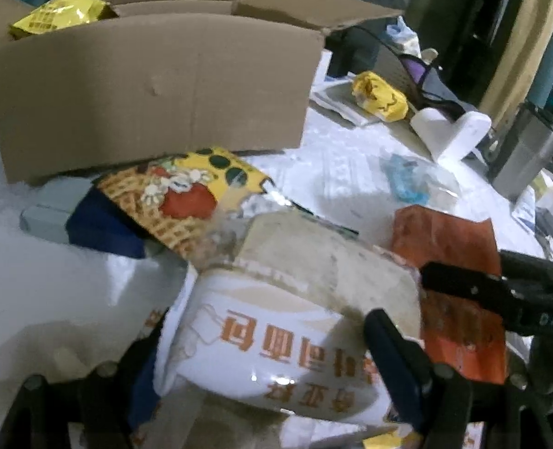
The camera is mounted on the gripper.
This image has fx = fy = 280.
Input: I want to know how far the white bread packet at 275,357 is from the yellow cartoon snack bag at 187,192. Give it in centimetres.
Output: 10.4 centimetres
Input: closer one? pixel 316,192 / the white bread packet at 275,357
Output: the white bread packet at 275,357
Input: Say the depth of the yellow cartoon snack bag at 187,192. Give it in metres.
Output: 0.153 metres
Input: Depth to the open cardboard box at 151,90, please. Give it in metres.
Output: 0.161 metres
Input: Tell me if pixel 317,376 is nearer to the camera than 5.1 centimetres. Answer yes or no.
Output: no
